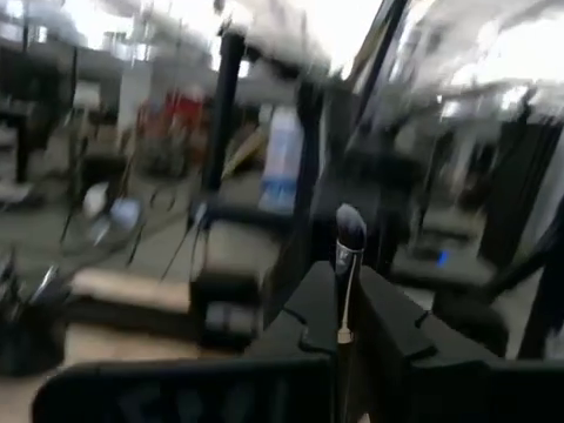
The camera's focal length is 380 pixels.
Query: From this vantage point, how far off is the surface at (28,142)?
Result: 149.8 in
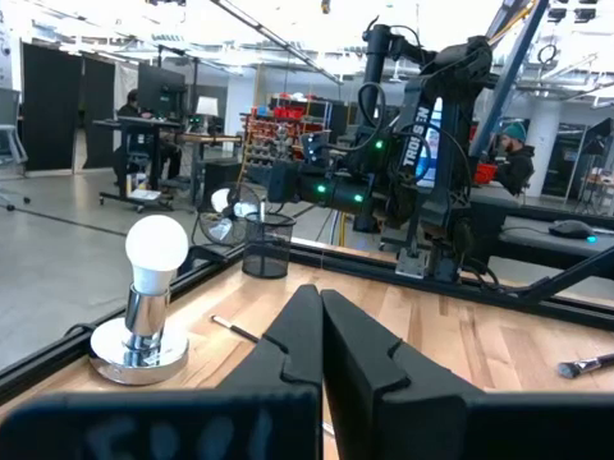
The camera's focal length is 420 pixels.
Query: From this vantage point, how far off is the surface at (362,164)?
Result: 23.8 in
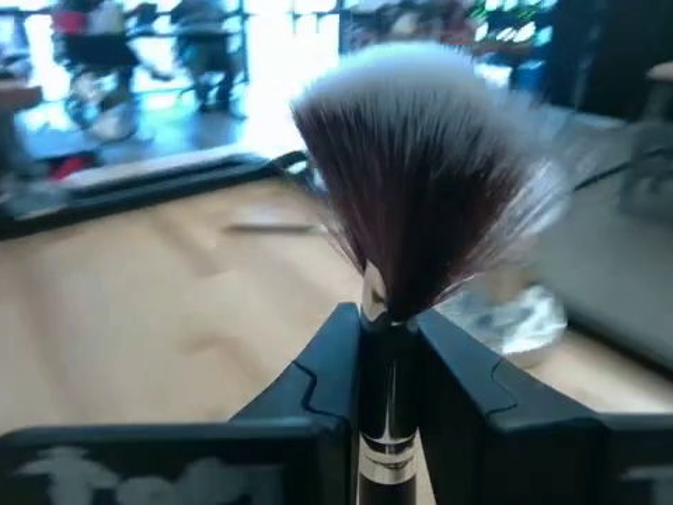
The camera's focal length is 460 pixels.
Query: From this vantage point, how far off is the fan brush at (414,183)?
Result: 3.1 in
